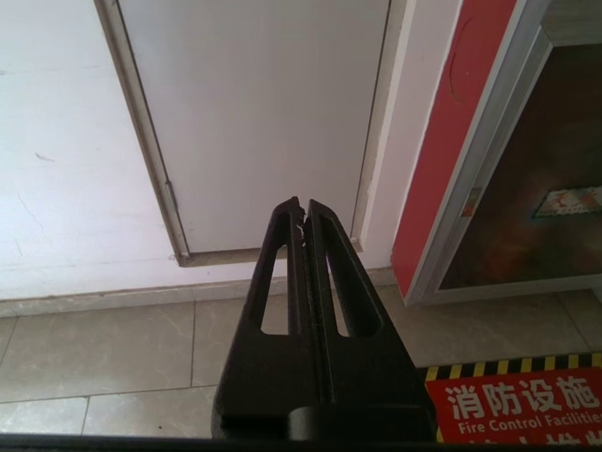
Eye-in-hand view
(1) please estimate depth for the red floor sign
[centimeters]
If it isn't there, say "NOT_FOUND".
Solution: It's about 116.6 cm away.
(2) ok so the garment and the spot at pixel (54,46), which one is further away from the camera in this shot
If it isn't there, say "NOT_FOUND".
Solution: NOT_FOUND
